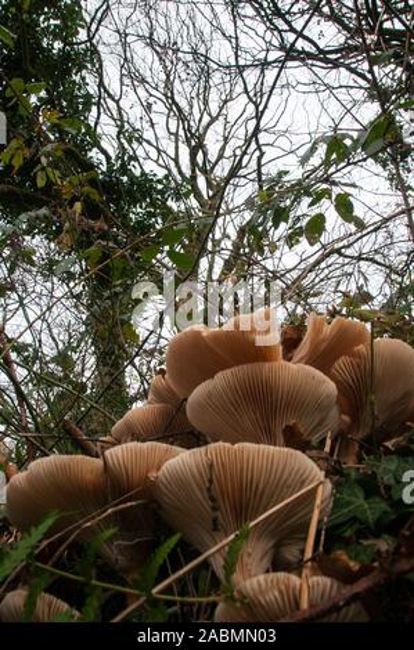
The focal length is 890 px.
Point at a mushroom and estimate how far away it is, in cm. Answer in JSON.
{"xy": [93, 497], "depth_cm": 52.8}
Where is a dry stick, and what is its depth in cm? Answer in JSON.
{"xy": [213, 549], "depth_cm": 47.1}
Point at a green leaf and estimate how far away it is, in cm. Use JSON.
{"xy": [233, 558], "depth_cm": 43.4}
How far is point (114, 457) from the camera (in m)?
0.514
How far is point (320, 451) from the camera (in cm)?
56.9
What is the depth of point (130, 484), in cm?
52.5
